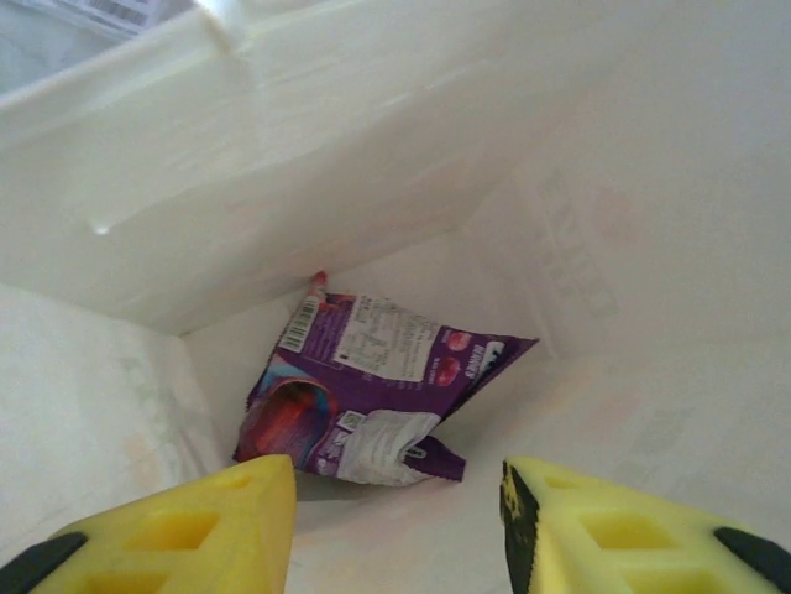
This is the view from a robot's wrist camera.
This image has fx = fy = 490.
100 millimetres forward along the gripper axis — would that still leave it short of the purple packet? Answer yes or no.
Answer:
yes
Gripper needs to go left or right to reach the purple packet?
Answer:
left
